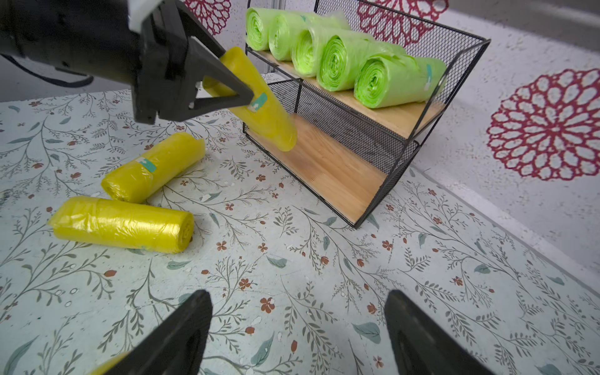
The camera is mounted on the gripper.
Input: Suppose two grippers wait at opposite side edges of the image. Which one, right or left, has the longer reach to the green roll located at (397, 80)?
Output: Left.
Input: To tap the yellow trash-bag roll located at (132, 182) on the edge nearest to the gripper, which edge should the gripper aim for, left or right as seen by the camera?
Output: Right.
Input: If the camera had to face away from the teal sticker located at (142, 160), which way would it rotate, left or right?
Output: Right.
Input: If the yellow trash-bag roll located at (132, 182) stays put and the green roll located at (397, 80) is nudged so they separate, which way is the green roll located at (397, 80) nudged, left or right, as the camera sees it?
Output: Right.
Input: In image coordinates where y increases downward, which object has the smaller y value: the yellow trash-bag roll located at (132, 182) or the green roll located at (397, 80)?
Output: The green roll.
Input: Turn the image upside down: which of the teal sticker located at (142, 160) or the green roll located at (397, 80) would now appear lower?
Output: The green roll.
